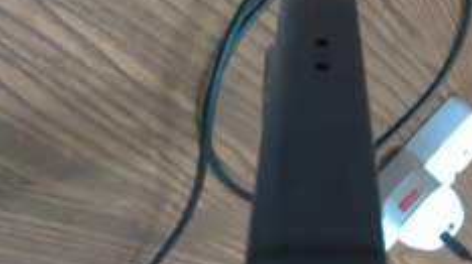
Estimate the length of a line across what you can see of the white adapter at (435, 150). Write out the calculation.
True size ~ 11.2 cm
Opposite edges: (406, 244), (452, 98)
Size in the image = sqrt((452 - 406)**2 + (244 - 98)**2) = 153 px
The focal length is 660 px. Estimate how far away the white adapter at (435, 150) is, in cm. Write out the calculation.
Distance = focal length * true size / size in the image = 660 * 11.2 / 153 = 48.3 cm
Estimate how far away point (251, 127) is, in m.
0.373
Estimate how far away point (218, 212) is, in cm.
40.0
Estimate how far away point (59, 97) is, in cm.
28.2
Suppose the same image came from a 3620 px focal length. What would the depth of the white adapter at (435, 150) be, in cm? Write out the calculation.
Distance = focal length * true size / size in the image = 3620 * 11.2 / 153 = 265.0 cm
